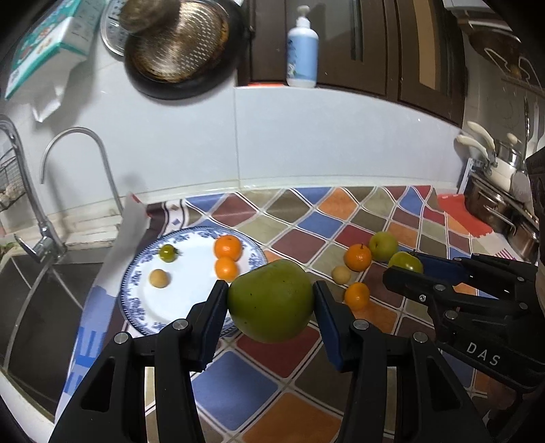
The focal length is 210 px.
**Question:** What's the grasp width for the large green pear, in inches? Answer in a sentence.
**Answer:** The large green pear is approximately 1.9 in in width.

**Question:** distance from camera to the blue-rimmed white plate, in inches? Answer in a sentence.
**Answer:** Judging by eye, the blue-rimmed white plate is 9.3 in from the camera.

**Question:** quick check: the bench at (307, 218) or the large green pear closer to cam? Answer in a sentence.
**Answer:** Comparing the bench with the large green pear, the nearer to the camera is the large green pear.

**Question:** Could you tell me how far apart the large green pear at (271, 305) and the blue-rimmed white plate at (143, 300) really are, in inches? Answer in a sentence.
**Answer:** As the crow flies, the large green pear to the blue-rimmed white plate is 9.0 in.

